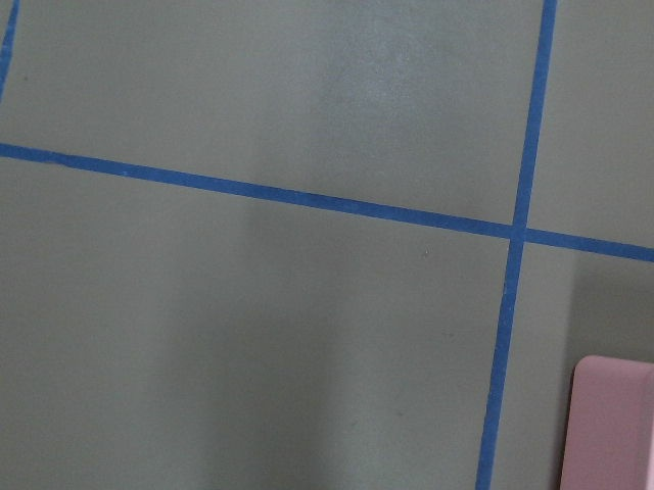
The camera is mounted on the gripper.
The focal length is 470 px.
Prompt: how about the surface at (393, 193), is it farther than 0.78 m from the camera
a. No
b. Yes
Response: a. No

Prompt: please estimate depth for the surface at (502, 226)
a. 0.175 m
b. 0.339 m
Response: b. 0.339 m

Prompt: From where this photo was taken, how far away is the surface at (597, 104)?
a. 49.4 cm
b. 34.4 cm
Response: b. 34.4 cm

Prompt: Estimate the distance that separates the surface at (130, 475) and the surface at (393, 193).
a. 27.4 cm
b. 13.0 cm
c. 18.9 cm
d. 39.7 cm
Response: a. 27.4 cm

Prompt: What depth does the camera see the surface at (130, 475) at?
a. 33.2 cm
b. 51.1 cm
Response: a. 33.2 cm

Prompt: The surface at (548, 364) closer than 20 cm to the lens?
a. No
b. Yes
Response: a. No

